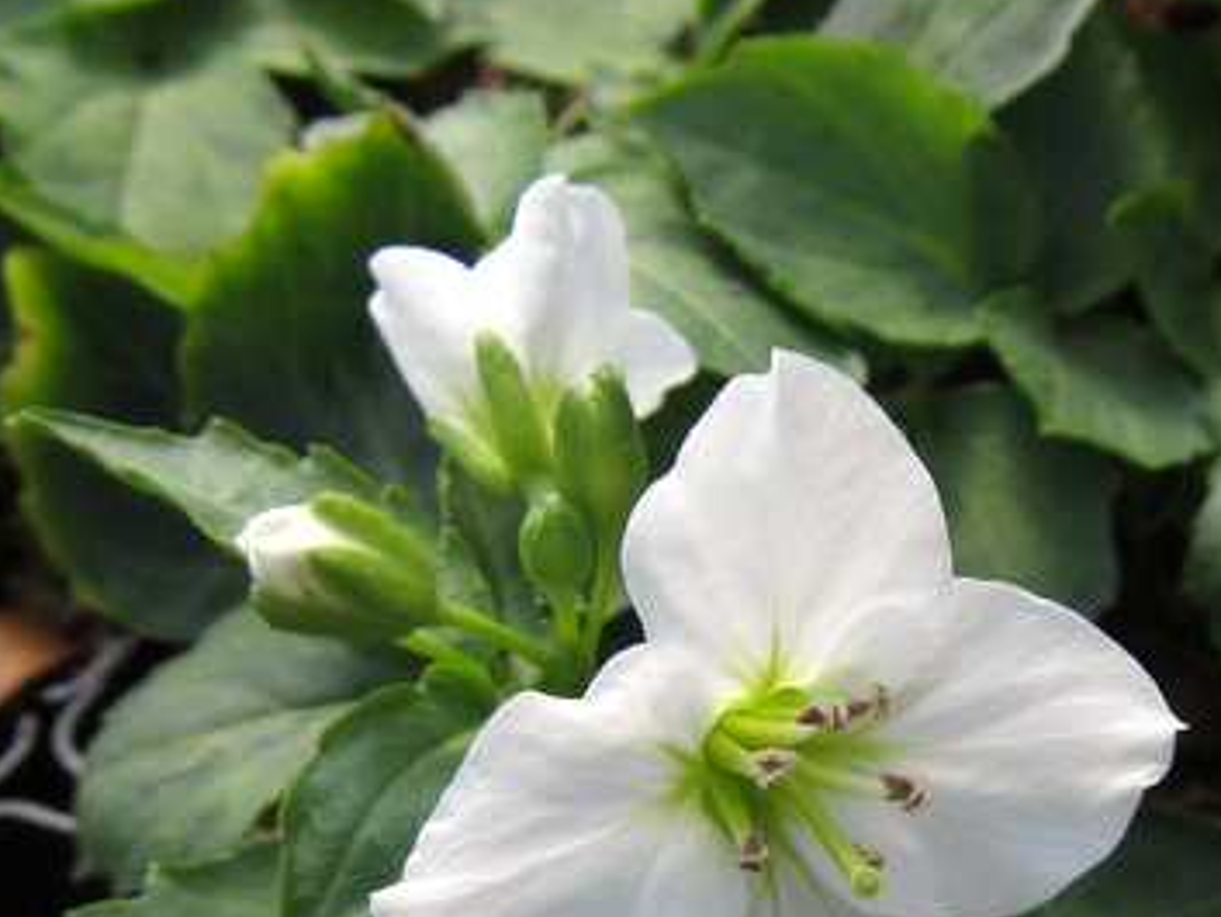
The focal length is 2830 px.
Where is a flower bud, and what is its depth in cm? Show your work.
Location: (340, 569)
Edges: (236, 545), (437, 593)
Apparent size = √((437 - 236)² + (593 - 545)²) = 207 px
True size ≈ 1.1 cm
Distance = focal length × true size / apparent size = 2830 × 1.1 / 207 = 15.0 cm
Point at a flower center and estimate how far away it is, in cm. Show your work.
Location: (800, 776)
Edges: (703, 756), (921, 801)
Apparent size = √((921 - 703)² + (801 - 756)²) = 223 px
True size ≈ 1.2 cm
Distance = focal length × true size / apparent size = 2830 × 1.2 / 223 = 15.2 cm
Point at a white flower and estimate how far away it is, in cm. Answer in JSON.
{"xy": [783, 776], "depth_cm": 14.5}
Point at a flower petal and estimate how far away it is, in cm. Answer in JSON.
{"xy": [568, 859], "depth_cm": 14.0}
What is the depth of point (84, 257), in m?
0.206
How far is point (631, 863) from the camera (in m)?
0.143
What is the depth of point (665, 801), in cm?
14.5
